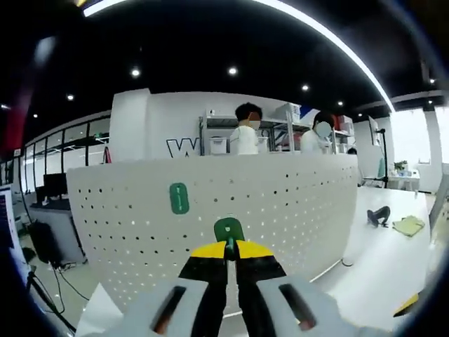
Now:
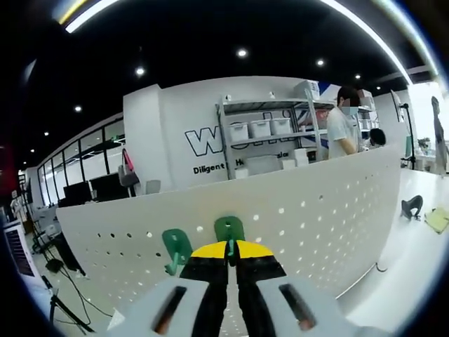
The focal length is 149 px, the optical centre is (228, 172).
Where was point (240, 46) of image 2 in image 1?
[232, 64]
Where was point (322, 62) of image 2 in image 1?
[307, 87]
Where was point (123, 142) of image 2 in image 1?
[106, 140]
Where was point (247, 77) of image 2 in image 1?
[233, 94]
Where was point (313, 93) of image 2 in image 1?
[294, 116]
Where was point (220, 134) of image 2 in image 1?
[200, 146]
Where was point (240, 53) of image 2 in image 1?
[230, 71]
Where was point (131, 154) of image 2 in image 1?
[112, 154]
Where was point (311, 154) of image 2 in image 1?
hidden
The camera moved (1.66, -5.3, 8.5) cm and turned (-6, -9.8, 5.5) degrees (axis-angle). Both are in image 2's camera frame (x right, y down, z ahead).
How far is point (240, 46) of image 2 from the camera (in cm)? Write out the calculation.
Match in image 1: (232, 64)
Lens distortion: too large to triangulate
Depth by eye ≈ 183.1 cm
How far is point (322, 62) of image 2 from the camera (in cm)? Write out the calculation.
Match in image 1: (307, 87)
Lens distortion: too large to triangulate
Depth by eye ≈ 205.8 cm
